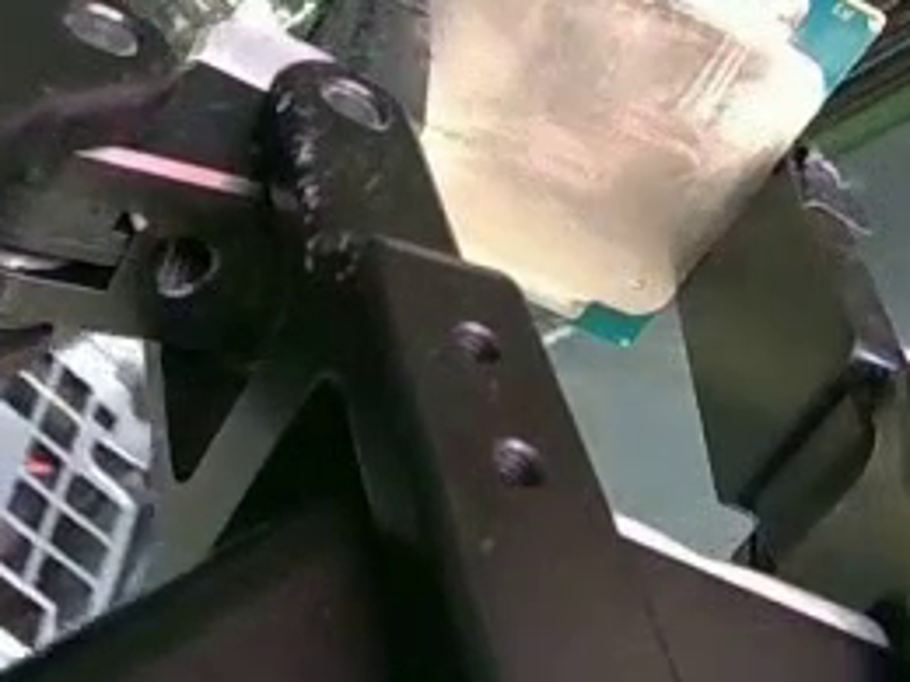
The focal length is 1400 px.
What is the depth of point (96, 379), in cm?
36.5
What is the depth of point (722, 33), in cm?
14.0
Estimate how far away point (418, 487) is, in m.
0.07
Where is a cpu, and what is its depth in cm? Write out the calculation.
Position in the image: (610, 92)
Opposite edges: (429, 5), (759, 184)
Size in the image = sqrt((759 - 429)^2 + (184 - 5)^2) = 375 px
Real size: about 4.1 cm
Distance = focal length * real size / size in the image = 1400 * 4.1 / 375 = 15.3 cm
